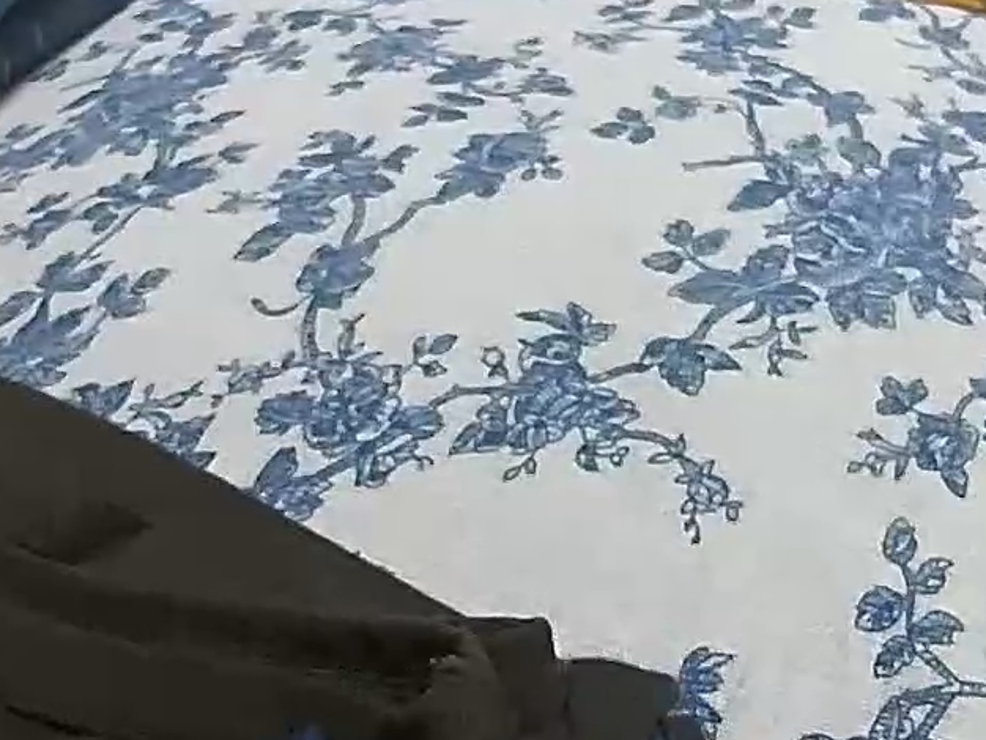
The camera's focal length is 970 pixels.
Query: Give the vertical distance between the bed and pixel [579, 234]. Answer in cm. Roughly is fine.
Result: It's 0cm up.
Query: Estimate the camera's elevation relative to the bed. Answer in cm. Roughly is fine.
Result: The camera is at 12cm.
